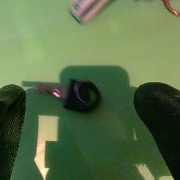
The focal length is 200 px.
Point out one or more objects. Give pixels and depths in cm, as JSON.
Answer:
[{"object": "black-headed key", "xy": [78, 95], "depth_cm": 13.2}]

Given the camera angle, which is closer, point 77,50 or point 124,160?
point 124,160

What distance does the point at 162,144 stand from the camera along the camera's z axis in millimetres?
87

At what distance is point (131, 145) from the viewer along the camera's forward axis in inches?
5.01

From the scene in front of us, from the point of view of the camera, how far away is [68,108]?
0.129 metres

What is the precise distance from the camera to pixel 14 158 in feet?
0.271

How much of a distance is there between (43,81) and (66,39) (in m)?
0.037

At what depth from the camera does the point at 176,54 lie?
15.2 cm

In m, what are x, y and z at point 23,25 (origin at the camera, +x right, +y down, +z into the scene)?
(-0.051, -0.050, 0.148)

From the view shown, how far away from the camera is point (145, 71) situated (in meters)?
0.145

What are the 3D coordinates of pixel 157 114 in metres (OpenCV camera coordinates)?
(0.028, 0.010, 0.087)

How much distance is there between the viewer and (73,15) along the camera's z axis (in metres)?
0.152

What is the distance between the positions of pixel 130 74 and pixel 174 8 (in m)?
0.070

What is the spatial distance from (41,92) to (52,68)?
19 millimetres

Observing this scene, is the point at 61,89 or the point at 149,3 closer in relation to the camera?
the point at 61,89

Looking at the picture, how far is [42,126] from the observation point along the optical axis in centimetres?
12.6

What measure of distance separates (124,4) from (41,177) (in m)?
0.139
